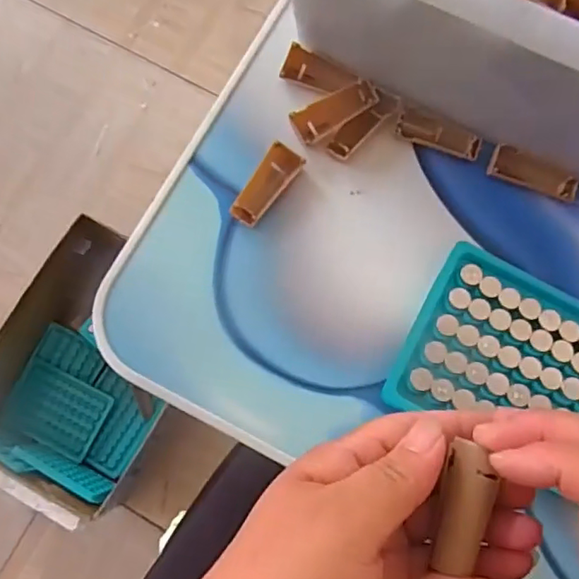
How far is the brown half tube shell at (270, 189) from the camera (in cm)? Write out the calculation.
Edges: (290, 149), (241, 223)
Real span ≈ 5.0 cm
Apparent span = √((290 − 241)² + (223 − 149)²) = 89 px
Focal length ≈ 560 px
Depth = focal length × real span ÷ apparent span = 560 × 5.0 ÷ 89 = 31.5 cm
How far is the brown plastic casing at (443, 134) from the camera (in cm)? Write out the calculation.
Edges: (397, 121), (480, 147)
Real span ≈ 5.0 cm
Apparent span = √((480 − 397)² + (147 − 121)²) = 87 px
Depth = focal length × real span ÷ apparent span = 560 × 5.0 ÷ 87 = 32.2 cm
